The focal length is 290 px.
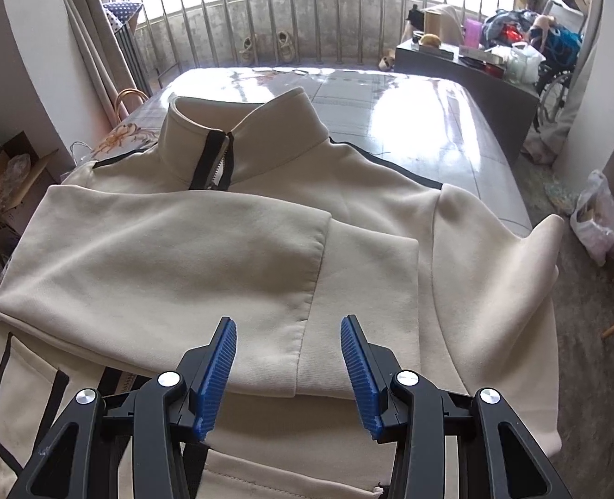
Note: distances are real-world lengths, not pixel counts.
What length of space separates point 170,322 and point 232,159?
15.8 centimetres

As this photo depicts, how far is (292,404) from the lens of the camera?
14.0cm

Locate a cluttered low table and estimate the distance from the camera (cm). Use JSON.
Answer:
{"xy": [467, 62], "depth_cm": 73.1}

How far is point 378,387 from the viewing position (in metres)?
0.07

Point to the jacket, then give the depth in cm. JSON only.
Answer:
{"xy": [189, 266], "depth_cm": 18.4}

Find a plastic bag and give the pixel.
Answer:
(598, 225)

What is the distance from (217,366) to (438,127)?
354 mm

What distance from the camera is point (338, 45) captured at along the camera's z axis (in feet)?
5.33

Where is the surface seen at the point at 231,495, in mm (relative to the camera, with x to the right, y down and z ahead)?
(-39, 133, 108)

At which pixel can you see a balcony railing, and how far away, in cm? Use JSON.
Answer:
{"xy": [282, 21], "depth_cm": 147.2}

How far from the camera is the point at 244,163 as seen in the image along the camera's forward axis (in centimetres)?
24.4

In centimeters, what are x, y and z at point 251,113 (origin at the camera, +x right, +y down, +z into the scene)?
(-4.8, -12.2, 23.1)

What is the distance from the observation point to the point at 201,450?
124mm

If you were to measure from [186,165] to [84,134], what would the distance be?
94.5 centimetres

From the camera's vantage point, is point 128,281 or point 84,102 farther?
point 84,102

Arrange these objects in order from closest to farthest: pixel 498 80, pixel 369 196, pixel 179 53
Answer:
1. pixel 369 196
2. pixel 498 80
3. pixel 179 53

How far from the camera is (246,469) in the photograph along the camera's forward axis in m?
0.12

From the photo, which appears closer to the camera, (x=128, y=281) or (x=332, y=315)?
(x=332, y=315)

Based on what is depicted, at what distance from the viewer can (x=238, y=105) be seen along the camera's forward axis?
24.8cm

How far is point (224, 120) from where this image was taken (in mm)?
246

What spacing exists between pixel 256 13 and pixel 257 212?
6.589ft
